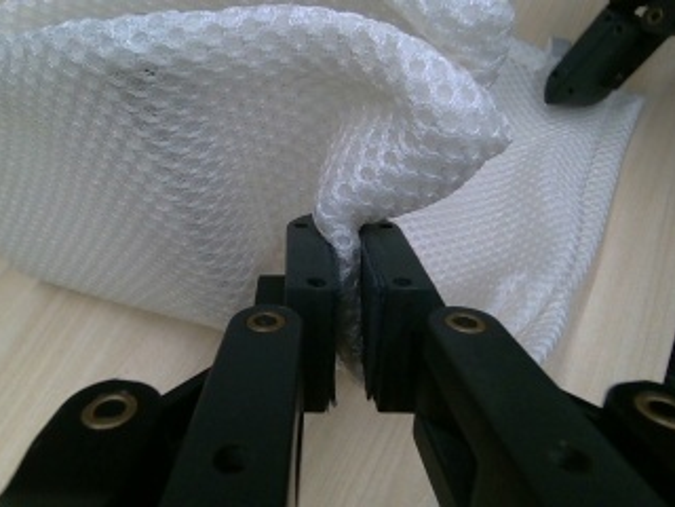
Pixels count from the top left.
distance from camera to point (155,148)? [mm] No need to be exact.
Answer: about 104 mm
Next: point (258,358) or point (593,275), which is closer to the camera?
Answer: point (258,358)
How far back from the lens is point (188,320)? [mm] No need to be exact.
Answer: about 168 mm
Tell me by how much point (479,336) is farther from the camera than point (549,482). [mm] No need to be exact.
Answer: about 24 mm
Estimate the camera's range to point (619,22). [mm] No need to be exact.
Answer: about 182 mm
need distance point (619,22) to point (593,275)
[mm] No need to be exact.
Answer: about 99 mm
